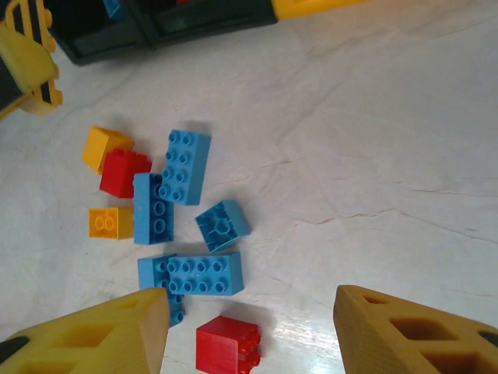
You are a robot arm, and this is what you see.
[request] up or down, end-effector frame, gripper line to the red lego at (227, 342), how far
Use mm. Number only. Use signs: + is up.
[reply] -127
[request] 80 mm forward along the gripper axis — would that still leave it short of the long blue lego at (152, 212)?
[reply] yep
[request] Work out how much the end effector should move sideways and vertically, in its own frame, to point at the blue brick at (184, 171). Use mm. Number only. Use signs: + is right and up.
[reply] [-55, -30]
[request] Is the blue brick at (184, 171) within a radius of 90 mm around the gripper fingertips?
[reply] nope
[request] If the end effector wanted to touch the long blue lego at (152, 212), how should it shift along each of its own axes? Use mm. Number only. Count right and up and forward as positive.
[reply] [-86, -69, 169]
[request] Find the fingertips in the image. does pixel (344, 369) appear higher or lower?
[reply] lower
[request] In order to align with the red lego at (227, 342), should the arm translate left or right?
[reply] left
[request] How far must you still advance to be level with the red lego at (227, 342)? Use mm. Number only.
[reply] 82
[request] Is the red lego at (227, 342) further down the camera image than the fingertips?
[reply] yep
